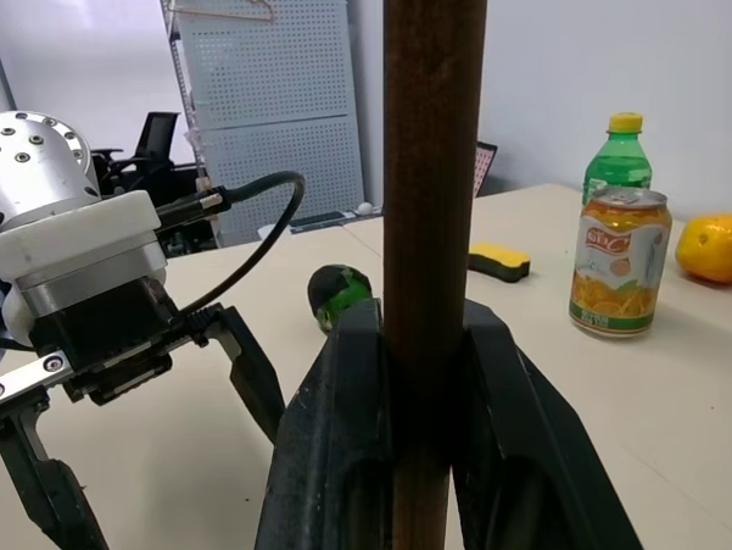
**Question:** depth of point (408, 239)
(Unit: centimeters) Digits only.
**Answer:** 6.7

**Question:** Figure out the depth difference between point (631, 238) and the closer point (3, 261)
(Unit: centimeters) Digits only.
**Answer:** 21.4

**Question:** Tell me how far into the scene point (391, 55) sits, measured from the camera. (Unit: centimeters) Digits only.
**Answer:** 6.1

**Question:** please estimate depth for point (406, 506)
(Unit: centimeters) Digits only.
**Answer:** 8.3

